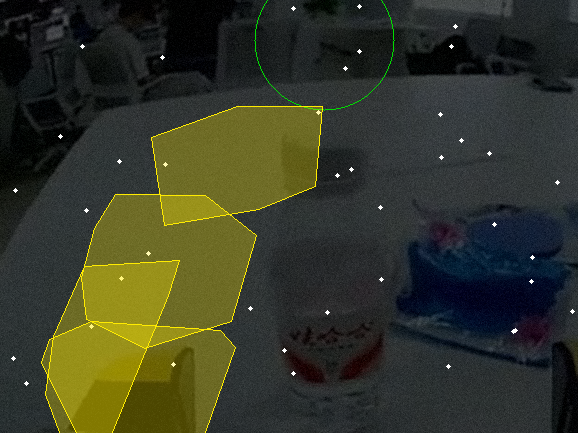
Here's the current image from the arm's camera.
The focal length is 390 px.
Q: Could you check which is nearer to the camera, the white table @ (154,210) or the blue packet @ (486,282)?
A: blue packet
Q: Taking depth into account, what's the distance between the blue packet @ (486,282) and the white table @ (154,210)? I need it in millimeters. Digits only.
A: 379
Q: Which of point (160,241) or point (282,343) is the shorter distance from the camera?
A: point (282,343)
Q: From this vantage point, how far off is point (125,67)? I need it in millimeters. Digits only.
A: 2072
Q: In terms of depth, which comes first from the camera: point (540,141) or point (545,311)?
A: point (545,311)
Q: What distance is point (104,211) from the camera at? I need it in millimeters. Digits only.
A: 471
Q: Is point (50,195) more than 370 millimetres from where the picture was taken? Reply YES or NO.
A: YES
